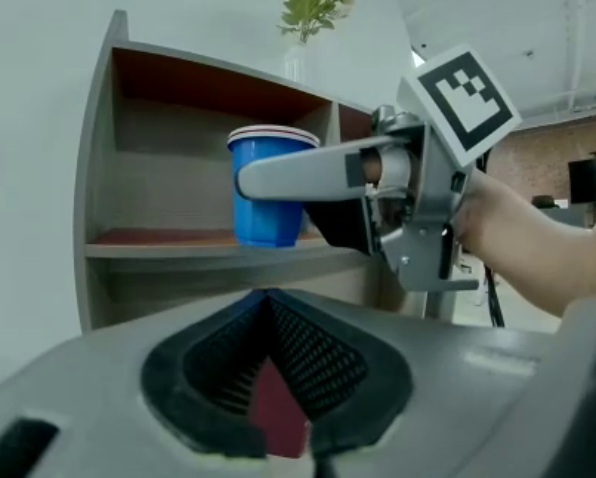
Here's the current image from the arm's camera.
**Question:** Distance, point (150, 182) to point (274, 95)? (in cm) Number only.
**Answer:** 22.6

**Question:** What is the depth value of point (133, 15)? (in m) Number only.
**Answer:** 0.192

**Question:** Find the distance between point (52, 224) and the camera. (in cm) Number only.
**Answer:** 20.7

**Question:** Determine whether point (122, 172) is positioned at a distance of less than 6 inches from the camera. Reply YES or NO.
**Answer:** NO

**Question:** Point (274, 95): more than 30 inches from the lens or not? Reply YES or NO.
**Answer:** NO

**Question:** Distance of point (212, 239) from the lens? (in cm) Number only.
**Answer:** 26.1

